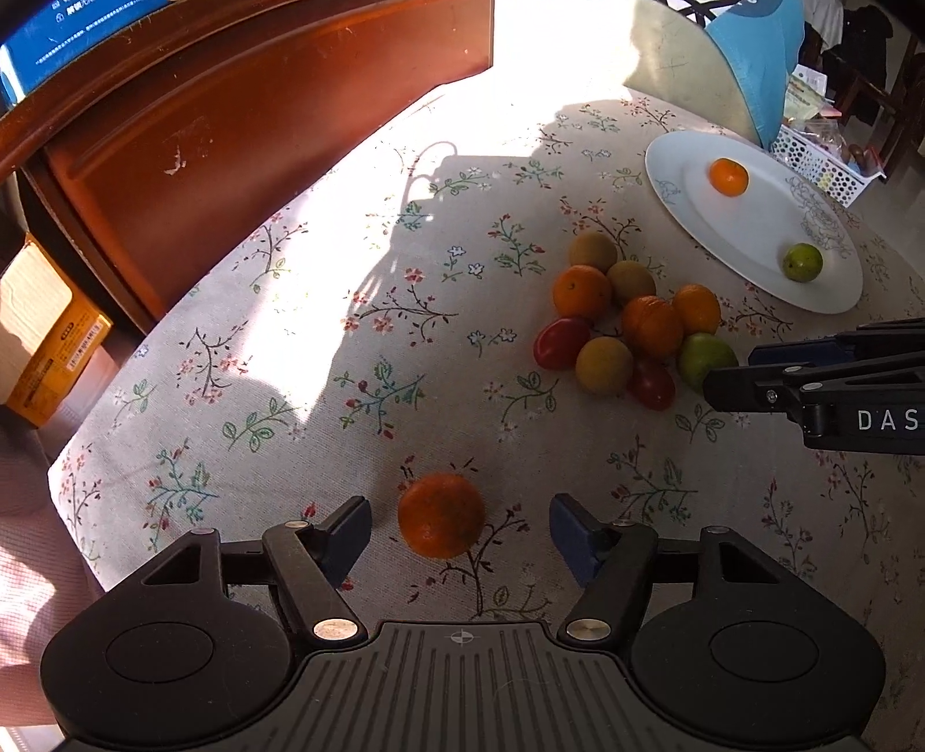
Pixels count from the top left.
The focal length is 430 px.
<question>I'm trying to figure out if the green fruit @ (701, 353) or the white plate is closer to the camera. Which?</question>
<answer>The green fruit</answer>
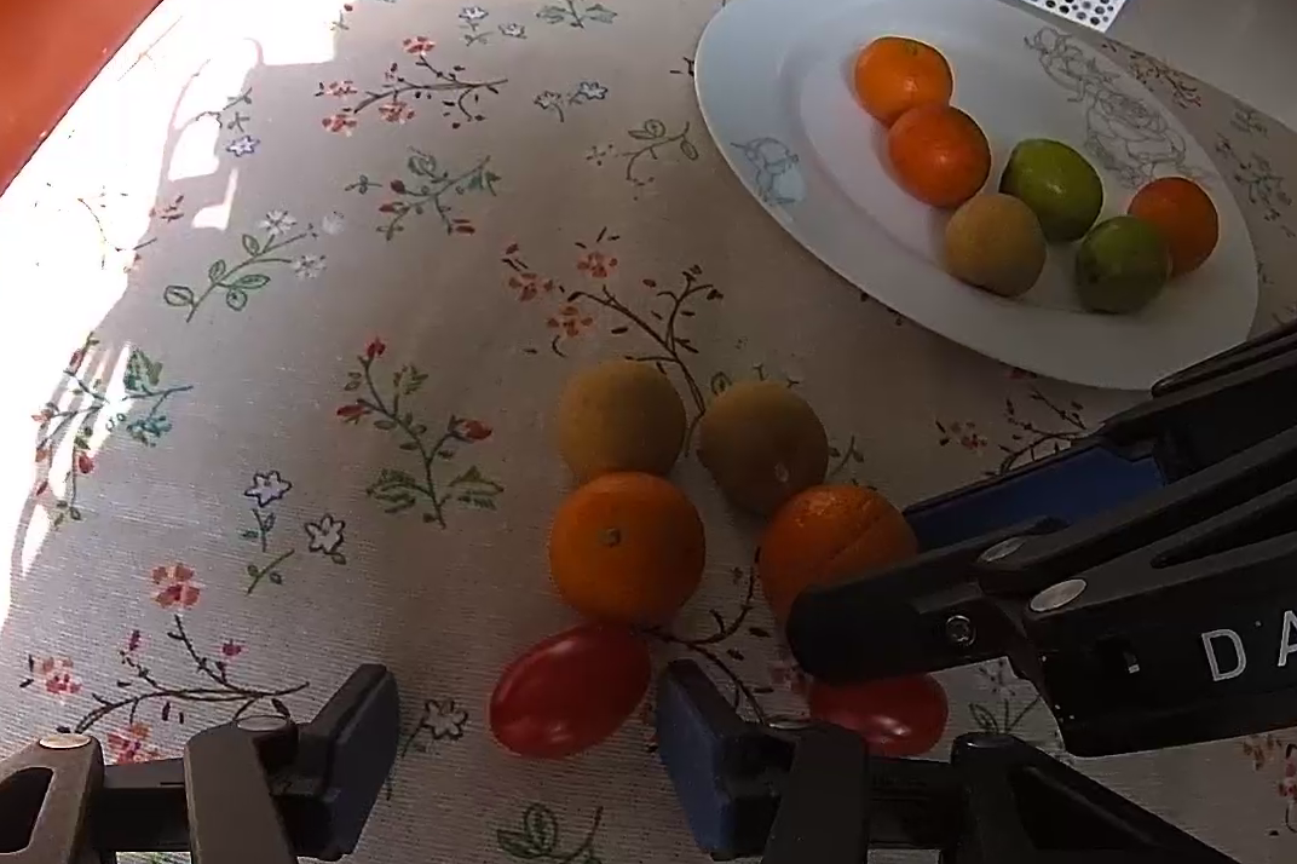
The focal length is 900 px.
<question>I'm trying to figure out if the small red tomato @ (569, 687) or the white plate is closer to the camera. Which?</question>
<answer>The small red tomato</answer>
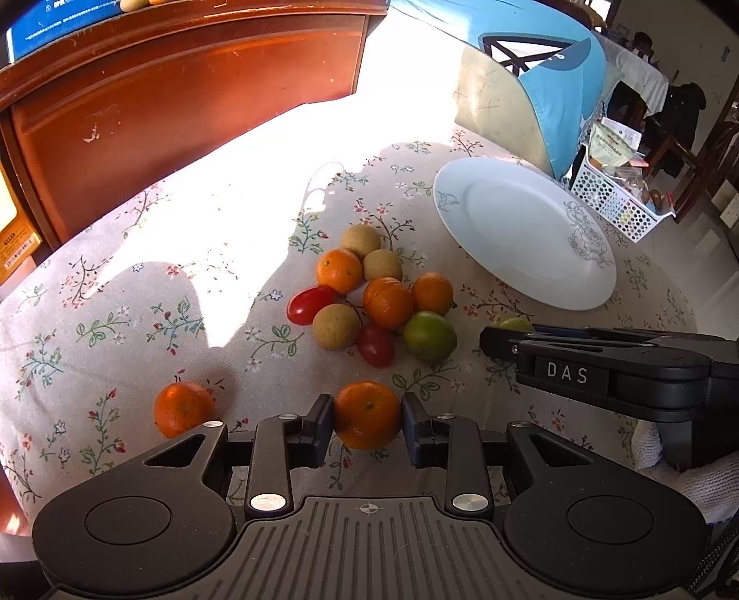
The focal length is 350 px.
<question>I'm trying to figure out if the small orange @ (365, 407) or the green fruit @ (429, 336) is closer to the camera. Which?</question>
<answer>The small orange</answer>
